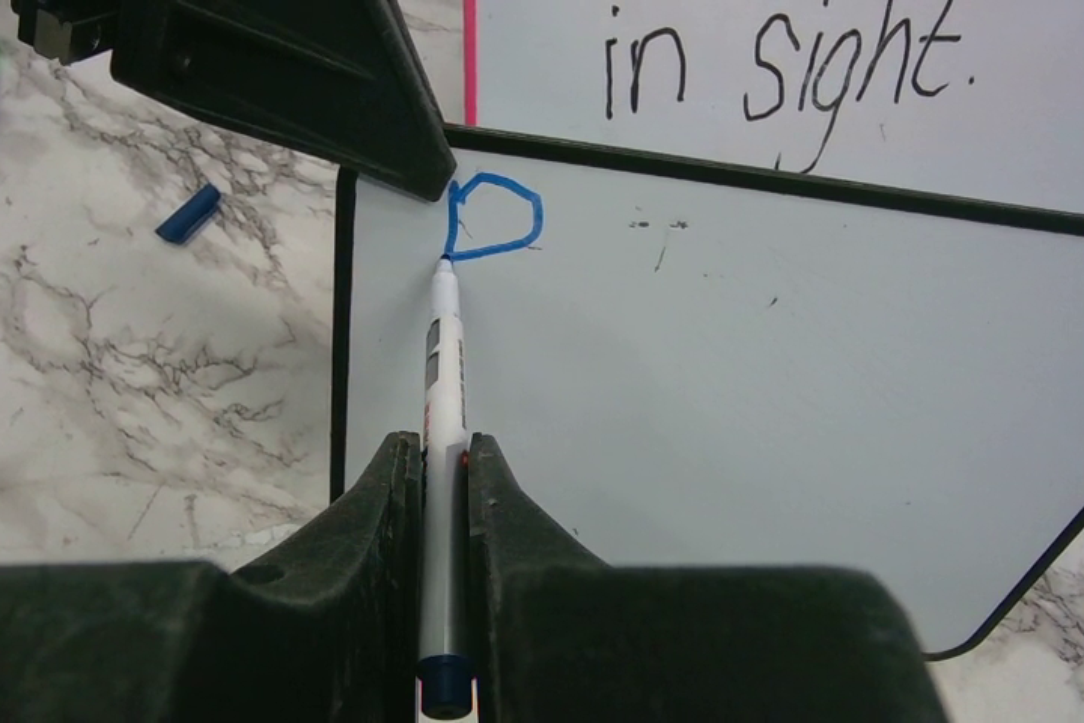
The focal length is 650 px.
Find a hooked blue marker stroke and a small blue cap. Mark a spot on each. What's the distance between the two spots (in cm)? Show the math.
Hooked blue marker stroke: at (493, 179), depth ≈ 18.9 cm
Small blue cap: at (178, 229), depth ≈ 36.3 cm
Gap across the image ≈ 17.2 cm
Depth gap = 36.3 - 18.9 = 17.4 cm
Total distance = √(gap across the image² + depth gap²) = √(17.2² + 17.4²) = 24.5 cm
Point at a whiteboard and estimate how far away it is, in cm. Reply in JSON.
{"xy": [971, 121], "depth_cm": 36.4}
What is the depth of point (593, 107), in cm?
33.7
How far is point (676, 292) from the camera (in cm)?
20.8
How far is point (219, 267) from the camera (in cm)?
36.6
